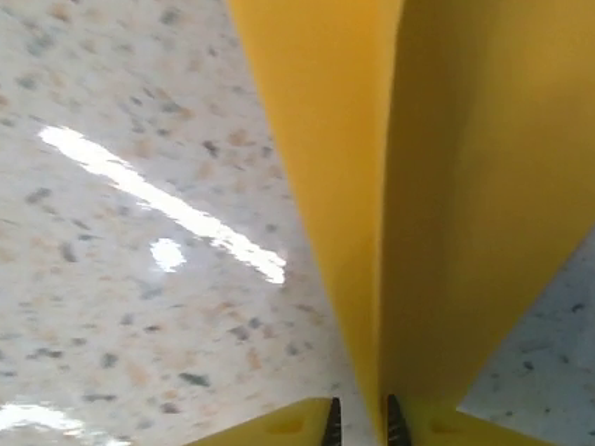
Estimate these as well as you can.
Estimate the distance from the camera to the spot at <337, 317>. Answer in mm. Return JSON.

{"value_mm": 99}

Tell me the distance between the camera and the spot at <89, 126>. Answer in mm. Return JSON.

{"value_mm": 101}

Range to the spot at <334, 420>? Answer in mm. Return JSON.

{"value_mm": 86}

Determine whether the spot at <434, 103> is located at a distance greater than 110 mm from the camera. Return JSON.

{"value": false}

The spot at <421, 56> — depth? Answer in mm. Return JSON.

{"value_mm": 83}

